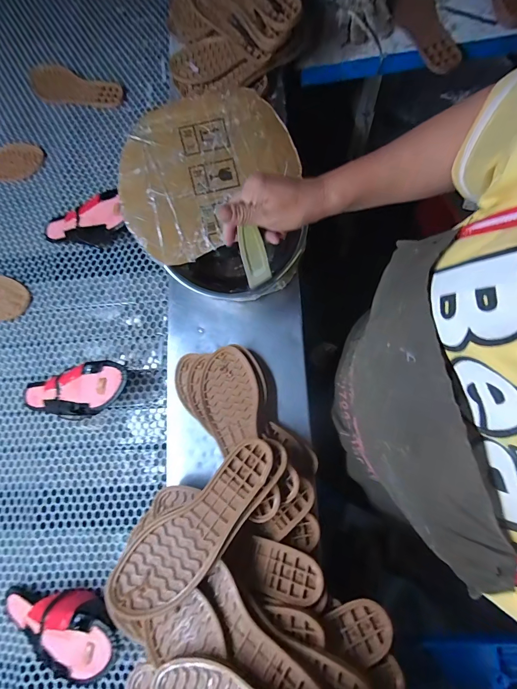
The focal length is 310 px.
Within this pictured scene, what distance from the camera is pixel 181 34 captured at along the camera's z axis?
0.634 meters

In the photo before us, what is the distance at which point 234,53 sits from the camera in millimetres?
588

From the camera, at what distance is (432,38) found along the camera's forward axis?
604mm

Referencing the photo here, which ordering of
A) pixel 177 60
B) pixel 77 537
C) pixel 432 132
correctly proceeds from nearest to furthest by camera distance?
pixel 432 132
pixel 77 537
pixel 177 60

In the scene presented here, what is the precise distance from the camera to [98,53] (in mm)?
718

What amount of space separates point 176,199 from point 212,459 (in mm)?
403

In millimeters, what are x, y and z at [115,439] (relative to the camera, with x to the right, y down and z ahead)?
(-254, 169, 550)

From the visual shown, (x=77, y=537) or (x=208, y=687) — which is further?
(x=77, y=537)

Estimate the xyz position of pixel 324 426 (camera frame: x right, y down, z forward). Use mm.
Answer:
(276, 344, 1290)

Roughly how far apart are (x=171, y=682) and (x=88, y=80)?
1.070m

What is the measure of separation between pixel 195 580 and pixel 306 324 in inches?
38.72

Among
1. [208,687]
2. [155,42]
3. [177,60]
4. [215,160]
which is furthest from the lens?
[155,42]

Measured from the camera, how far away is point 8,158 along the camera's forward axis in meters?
0.667

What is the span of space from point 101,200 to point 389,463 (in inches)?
24.61

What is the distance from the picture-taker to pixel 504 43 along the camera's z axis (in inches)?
24.30

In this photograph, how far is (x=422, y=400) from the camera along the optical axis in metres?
0.213

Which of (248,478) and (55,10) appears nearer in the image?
(248,478)

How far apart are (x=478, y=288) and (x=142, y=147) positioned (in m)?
0.461

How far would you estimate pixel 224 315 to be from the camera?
1.823 feet

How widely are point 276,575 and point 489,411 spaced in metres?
0.371

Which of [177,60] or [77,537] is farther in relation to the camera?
[177,60]

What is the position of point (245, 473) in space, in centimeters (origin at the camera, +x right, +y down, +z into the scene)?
(-1.8, 17.6, 42.1)

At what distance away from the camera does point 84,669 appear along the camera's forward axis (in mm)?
424
